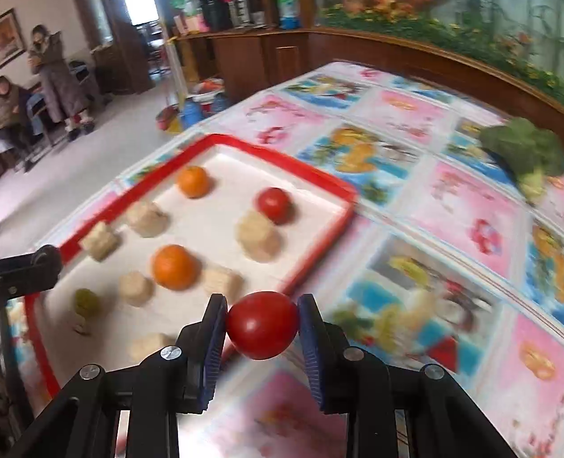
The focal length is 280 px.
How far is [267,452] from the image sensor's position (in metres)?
0.13

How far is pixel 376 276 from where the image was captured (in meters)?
0.21

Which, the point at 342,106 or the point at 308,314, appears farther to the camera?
the point at 342,106

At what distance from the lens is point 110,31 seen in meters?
2.28

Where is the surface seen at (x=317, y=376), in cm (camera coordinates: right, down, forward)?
(1.2, 4.4, 7.4)

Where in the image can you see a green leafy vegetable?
(527,151)

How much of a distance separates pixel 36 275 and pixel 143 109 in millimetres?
3043

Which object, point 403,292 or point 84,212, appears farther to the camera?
point 84,212

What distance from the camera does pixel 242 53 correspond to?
4.218 ft

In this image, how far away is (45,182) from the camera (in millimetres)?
1864

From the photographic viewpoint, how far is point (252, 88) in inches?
56.95

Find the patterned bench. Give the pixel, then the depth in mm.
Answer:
(462, 218), 236 mm

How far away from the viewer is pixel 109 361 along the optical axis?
0.17m

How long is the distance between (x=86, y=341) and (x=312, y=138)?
1.119 ft

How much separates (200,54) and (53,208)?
1652mm

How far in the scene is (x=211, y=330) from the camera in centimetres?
9.0

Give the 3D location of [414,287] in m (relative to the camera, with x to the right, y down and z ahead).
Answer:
(0.105, 0.046, 0.196)

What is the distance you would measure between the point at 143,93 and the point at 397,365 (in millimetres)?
3808

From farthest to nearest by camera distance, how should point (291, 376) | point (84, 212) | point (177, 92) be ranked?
point (177, 92) → point (84, 212) → point (291, 376)
